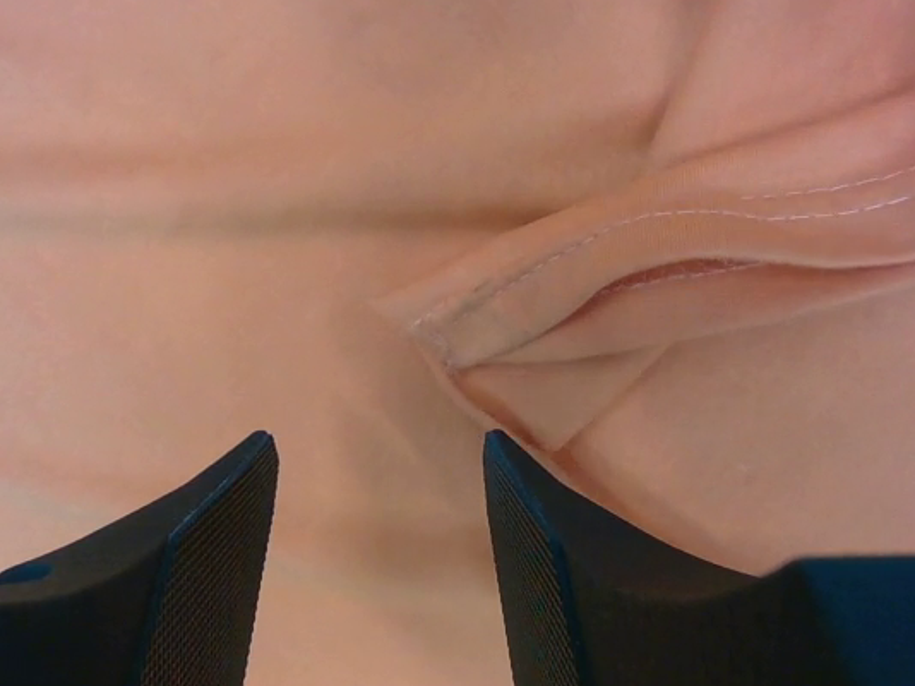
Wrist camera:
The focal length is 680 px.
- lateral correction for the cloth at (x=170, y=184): Left.
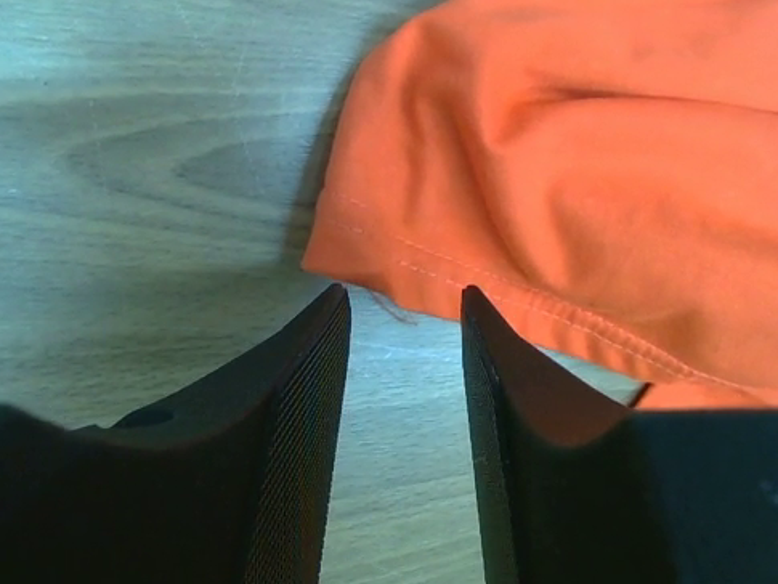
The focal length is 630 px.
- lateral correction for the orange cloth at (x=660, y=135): Right.
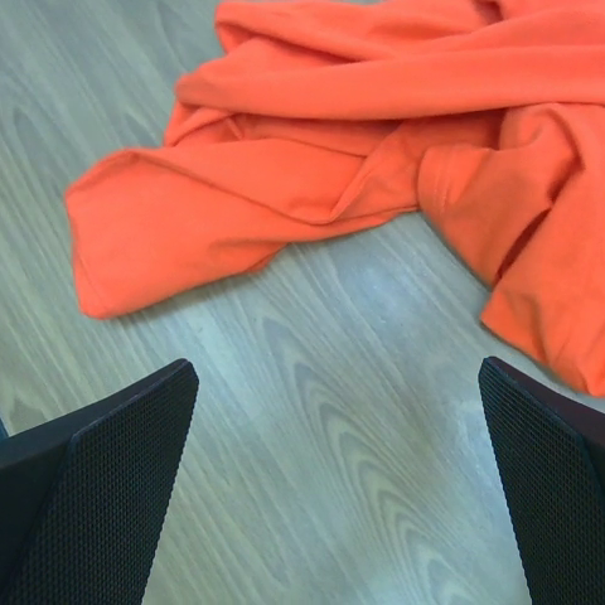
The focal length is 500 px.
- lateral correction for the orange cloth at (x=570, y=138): Right.
